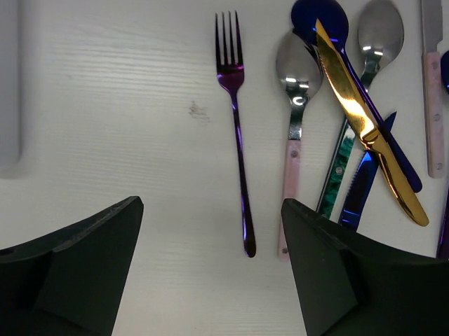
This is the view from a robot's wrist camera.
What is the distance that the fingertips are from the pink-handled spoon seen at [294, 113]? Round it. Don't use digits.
Thirteen centimetres
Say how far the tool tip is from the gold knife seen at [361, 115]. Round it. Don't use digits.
Seventeen centimetres
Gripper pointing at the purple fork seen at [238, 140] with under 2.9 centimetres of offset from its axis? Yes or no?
No
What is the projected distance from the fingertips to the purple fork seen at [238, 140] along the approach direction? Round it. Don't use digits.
Nine centimetres
